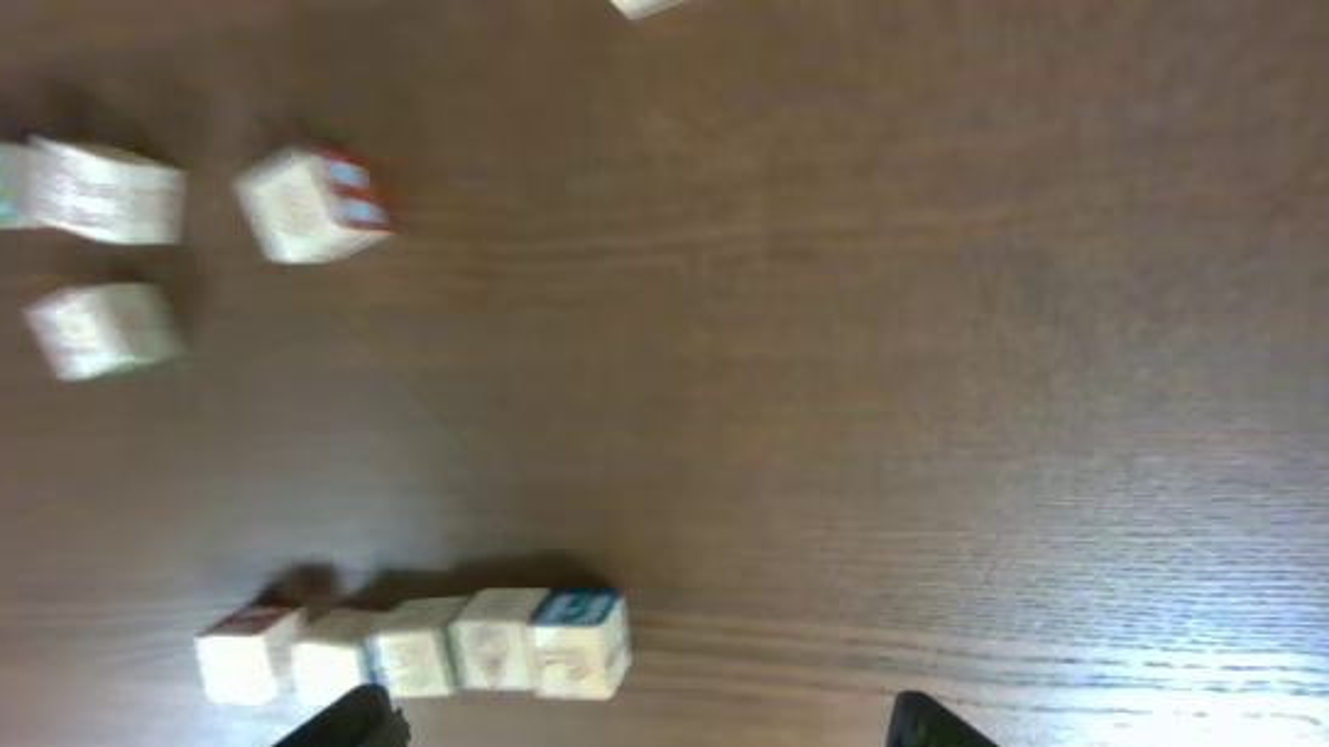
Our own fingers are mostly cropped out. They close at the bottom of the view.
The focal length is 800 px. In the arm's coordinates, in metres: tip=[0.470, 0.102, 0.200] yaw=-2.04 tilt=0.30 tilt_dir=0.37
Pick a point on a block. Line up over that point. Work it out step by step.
Block: pixel (493, 647)
Where the gripper would land: (767, 410)
Offset right in the image ≈ -0.097 m
Offset up in the image ≈ -0.091 m
Image right, in the arm's axes = (cos(yaw), sin(yaw)) = (cos(-2.04), sin(-2.04)) = (-0.452, -0.892)
Image up, in the arm's axes = (-sin(yaw), cos(yaw)) = (0.892, -0.452)
Move = offset right * image right + offset up * image up = -0.097 * (-0.452, -0.892) + (-0.091) * (0.892, -0.452) = (-0.037, 0.128) m
Target = tip + move = (0.470, 0.102) + (-0.037, 0.128) = (0.433, 0.230) m
Distance to move = sqrt((-0.037)^2 + 0.128^2) = 0.133 m
Already lined up (within 0.02 m)? 0.133 >= 0.02, so no
